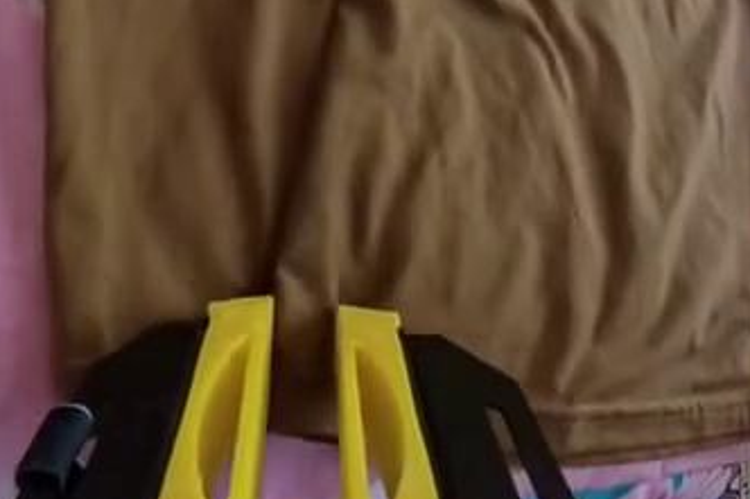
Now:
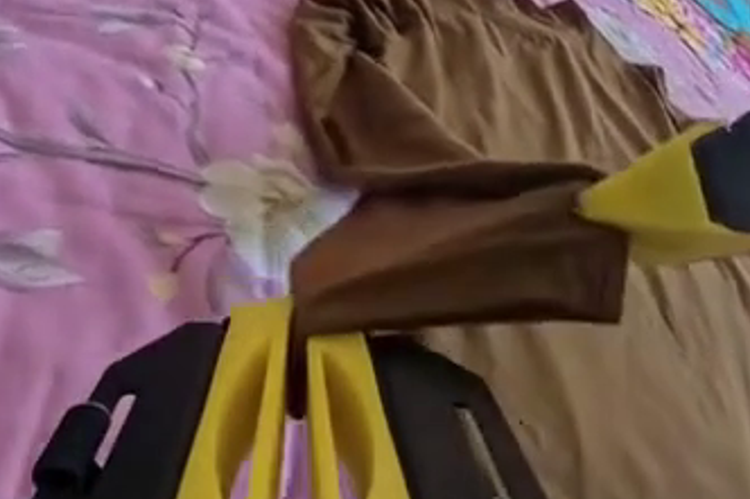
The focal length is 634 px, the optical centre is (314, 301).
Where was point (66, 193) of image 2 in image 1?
out of view
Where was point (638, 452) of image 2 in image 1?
[648, 241]
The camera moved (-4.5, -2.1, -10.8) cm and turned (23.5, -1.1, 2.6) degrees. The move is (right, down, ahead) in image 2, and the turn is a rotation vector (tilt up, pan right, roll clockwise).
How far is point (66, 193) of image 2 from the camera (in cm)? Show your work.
In image 1: out of view, so can't triangulate
Depth by eye ≈ 30.4 cm
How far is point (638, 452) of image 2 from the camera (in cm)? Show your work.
In image 1: (648, 241)
Lens distortion: too large to triangulate
Depth by eye ≈ 34.4 cm
